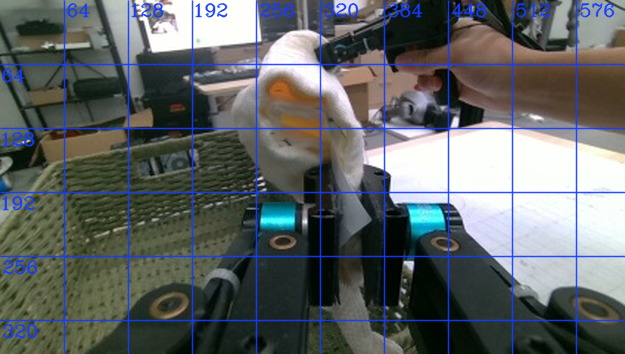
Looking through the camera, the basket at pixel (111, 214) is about 0.429 m away.
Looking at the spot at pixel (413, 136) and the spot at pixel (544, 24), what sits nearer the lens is the spot at pixel (413, 136).
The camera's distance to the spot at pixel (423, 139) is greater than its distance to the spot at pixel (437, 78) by 0.451 m.
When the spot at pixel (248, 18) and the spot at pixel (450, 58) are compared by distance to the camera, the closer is the spot at pixel (450, 58).
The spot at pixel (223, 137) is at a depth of 0.455 m.
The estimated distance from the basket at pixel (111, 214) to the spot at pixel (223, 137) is 0.181 m.
